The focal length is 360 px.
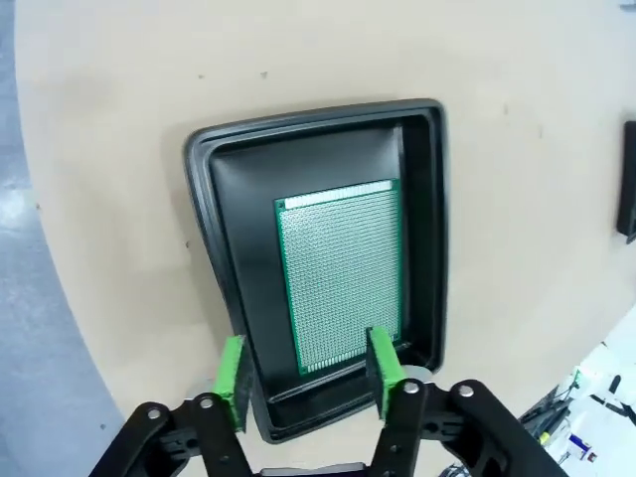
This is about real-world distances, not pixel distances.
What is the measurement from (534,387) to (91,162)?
0.547 metres

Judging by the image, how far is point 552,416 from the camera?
0.886 metres

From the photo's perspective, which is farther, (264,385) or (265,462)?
(265,462)

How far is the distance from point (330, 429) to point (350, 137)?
0.216 m

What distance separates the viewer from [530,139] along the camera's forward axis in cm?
25.9

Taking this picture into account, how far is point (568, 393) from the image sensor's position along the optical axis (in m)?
0.819

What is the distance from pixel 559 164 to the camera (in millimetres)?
289

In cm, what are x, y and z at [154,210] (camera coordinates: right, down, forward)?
(-7.9, -1.6, 16.4)

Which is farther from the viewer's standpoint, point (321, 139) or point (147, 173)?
point (321, 139)

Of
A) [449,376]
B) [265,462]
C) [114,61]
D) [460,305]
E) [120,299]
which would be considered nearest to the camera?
[114,61]

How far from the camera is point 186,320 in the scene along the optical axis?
7.33 inches

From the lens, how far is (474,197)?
9.74 inches

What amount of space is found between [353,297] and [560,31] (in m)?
0.320

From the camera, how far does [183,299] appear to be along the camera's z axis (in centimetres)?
18.2

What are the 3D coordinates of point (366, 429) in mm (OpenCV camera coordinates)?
(42, 159, 277)

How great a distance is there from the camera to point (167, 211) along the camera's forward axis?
16.6cm

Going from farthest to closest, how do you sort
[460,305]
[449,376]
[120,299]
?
[449,376]
[460,305]
[120,299]

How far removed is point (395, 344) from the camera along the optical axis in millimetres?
254

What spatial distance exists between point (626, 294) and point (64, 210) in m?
0.844

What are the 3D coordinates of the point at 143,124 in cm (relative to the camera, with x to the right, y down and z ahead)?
(-8.1, -5.6, 15.0)

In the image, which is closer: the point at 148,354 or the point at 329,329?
the point at 148,354

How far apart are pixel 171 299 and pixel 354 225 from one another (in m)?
0.112

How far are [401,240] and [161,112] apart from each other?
161 millimetres
